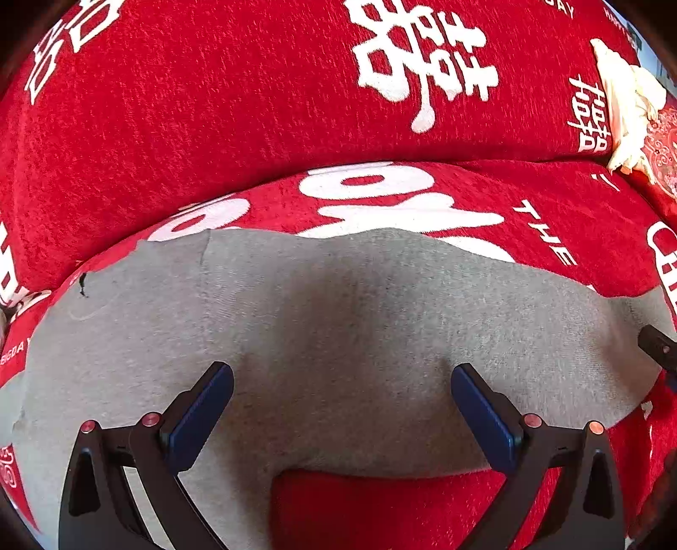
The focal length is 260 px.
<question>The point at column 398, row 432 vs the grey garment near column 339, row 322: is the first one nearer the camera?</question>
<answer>Yes.</answer>
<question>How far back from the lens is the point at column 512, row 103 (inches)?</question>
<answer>Approx. 8.2 in.</answer>
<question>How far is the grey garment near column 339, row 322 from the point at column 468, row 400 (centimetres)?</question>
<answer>Approx. 7.6 cm.</answer>
